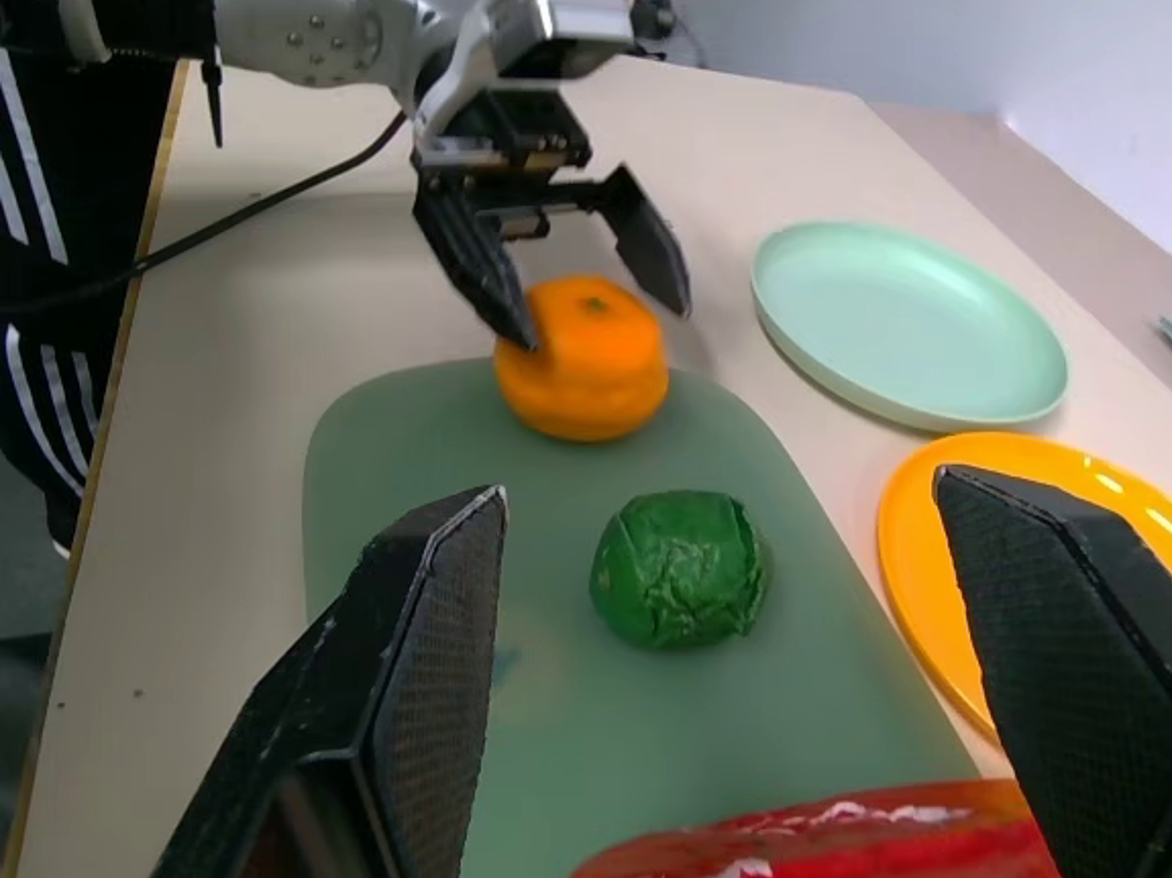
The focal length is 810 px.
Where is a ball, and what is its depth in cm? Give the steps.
Location: (681, 567)
Endpoints: (590, 570), (765, 570)
Apparent size = 765 - 590 = 175 px
Actual size ≈ 6.0 cm
Distance = focal length · actual size / apparent size = 810 · 6.0 / 175 = 27.8 cm
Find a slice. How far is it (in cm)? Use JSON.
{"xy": [816, 876], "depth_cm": 17.3}
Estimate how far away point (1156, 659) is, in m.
0.063
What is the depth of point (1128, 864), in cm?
6.5
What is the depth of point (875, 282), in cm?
52.9
